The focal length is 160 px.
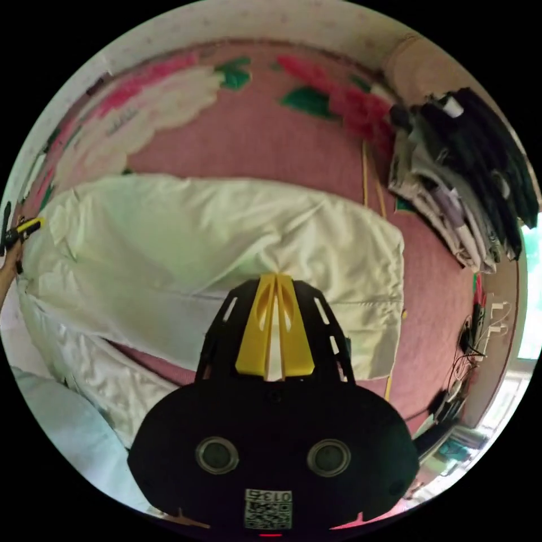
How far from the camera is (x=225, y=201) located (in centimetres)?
22.3

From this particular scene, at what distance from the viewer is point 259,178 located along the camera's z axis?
0.237m

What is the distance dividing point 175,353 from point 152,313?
0.236 ft

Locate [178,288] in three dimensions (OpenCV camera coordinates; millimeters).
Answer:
(-139, 18, 207)

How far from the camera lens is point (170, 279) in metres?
0.206

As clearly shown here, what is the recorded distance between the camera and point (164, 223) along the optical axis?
0.208 metres

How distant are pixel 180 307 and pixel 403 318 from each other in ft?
1.388

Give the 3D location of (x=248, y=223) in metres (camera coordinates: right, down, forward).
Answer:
(-0.037, -0.078, 0.227)

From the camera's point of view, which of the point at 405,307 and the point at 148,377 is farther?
the point at 405,307

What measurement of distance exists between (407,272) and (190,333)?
430 mm

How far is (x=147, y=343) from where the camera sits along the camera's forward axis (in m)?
0.192

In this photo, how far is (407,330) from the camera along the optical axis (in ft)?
0.868

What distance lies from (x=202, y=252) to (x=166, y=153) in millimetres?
231

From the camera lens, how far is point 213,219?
0.220 meters

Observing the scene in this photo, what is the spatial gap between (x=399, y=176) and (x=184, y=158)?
448 millimetres

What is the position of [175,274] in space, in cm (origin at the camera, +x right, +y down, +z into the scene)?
(-14.4, -0.2, 20.7)

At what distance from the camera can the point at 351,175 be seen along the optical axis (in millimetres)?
268

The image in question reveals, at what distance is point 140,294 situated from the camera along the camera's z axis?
195 millimetres

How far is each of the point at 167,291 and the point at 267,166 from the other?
0.264 m

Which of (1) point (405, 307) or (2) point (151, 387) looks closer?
(2) point (151, 387)
